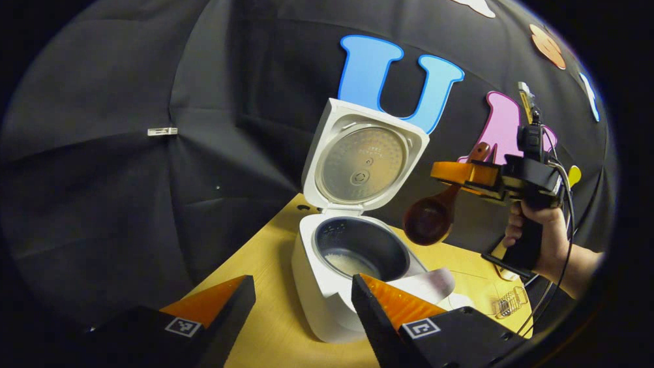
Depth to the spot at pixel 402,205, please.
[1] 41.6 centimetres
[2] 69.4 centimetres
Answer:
2
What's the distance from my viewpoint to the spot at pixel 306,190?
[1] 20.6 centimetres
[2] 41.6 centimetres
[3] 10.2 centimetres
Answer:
2
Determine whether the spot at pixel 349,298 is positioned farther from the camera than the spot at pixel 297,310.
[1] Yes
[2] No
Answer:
2
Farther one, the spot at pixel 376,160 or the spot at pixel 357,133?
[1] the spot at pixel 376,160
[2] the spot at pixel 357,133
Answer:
1
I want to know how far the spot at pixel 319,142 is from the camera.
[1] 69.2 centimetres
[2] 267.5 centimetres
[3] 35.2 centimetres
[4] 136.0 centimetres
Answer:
3
